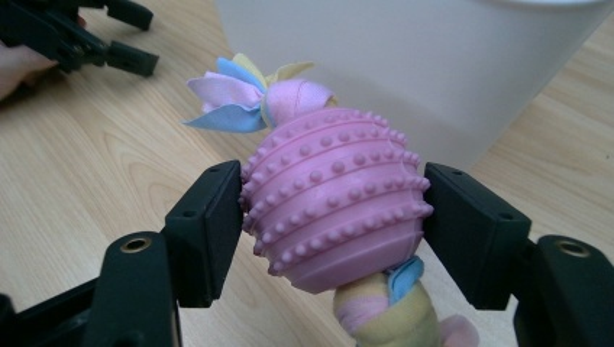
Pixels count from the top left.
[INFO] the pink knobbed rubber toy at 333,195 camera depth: 7.4 cm
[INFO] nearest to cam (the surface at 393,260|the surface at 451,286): The surface at 393,260
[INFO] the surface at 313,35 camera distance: 17.9 cm
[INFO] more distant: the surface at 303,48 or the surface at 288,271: The surface at 303,48
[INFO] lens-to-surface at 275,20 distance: 19.6 cm
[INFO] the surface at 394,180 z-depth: 7.8 cm
